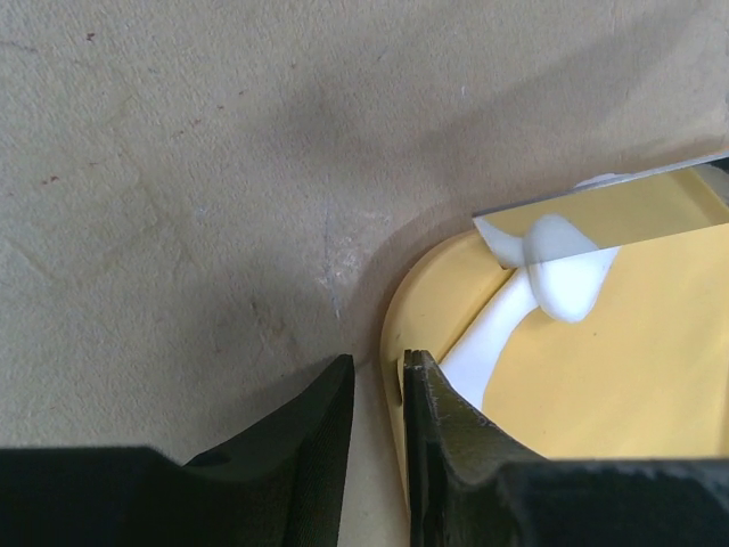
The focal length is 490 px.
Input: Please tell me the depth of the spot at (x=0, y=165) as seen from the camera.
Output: 104 mm
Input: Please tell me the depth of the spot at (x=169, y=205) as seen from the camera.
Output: 119 mm
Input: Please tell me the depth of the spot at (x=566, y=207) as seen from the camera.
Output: 141 mm
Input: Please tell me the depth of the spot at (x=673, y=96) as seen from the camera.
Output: 189 mm
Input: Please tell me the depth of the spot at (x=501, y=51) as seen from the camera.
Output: 148 mm
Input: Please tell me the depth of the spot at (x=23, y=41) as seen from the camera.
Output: 101 mm
